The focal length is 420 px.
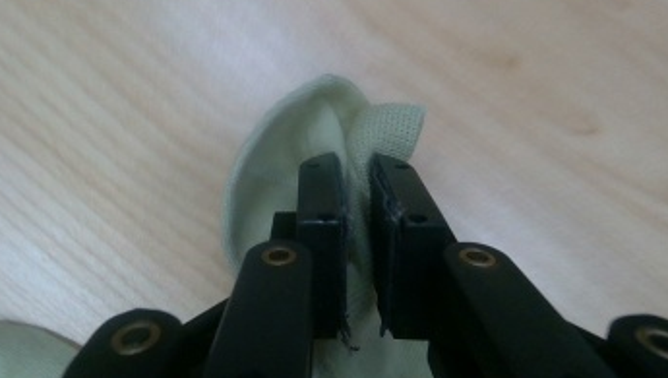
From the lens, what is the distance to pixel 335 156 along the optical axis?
11.1 cm

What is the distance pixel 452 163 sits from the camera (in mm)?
162

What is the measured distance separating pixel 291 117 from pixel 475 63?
0.09 meters

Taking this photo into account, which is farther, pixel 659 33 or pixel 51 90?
pixel 659 33

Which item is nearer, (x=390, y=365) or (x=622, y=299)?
(x=390, y=365)

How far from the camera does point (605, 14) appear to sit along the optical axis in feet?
0.63

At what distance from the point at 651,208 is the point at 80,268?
214mm

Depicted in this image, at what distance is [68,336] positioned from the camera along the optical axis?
12.7 cm

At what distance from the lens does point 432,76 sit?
0.17m

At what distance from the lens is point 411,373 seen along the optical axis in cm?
12.4

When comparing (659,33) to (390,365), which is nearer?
(390,365)

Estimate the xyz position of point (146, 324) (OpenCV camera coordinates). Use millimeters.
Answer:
(-27, 19, 60)

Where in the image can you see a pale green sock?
[289,163]

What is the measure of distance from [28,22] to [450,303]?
0.547 feet

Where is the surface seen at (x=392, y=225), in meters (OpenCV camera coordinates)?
(0.011, 0.007, 0.081)

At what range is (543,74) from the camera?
0.586ft

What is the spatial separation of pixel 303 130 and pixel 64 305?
0.09 m

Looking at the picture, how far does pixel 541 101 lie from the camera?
0.576 feet
